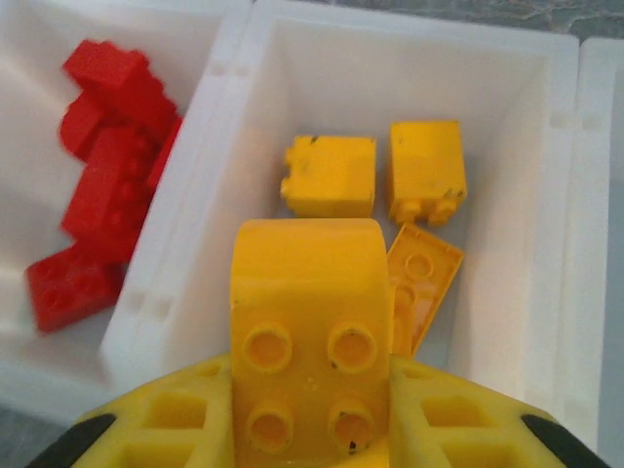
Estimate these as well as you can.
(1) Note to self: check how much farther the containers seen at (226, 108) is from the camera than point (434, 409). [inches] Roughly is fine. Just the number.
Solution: 3
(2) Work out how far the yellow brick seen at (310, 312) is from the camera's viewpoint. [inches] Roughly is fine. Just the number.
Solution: 3
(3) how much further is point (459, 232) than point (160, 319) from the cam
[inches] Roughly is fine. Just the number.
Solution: 3
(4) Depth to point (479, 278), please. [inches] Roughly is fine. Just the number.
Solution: 6
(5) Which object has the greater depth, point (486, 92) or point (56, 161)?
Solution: point (56, 161)
